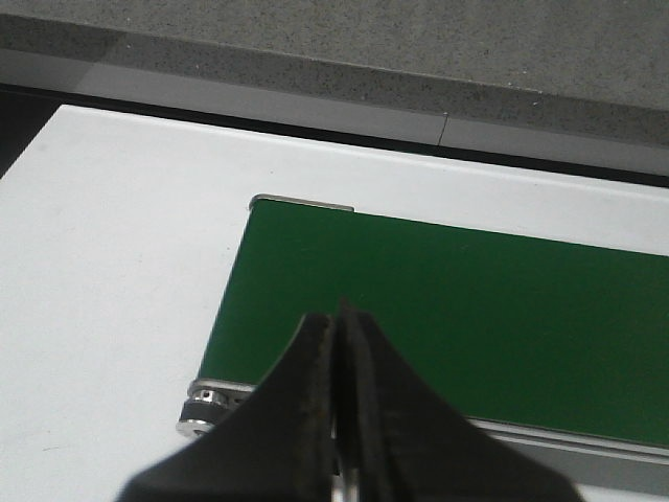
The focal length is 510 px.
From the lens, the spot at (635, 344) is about 0.34 metres away.
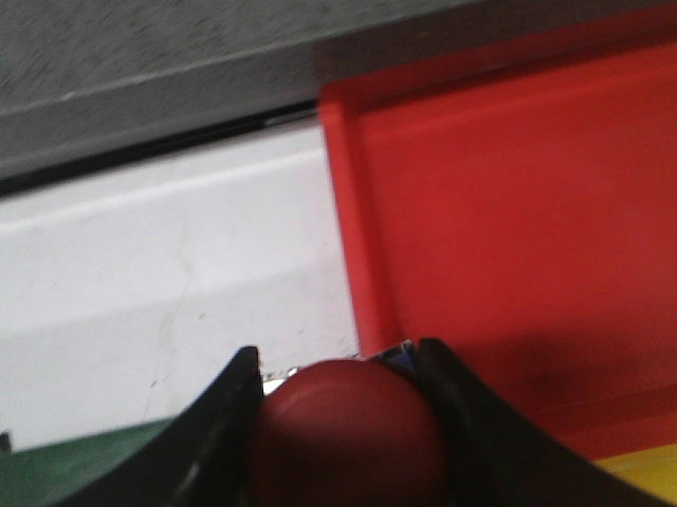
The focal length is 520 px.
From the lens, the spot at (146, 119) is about 0.31 metres away.
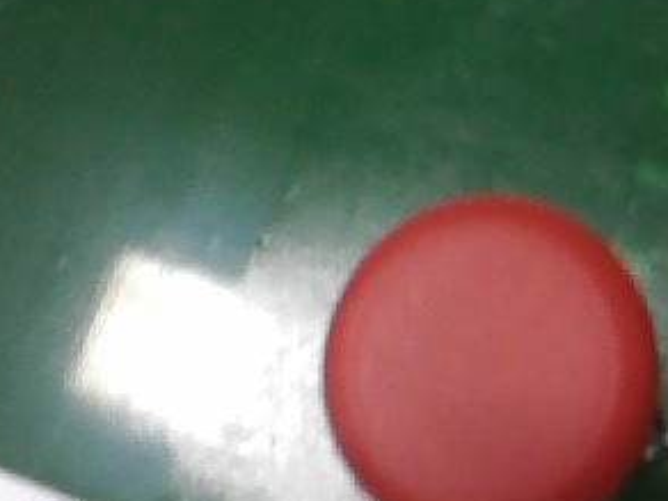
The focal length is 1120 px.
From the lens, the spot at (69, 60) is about 0.23 metres away.
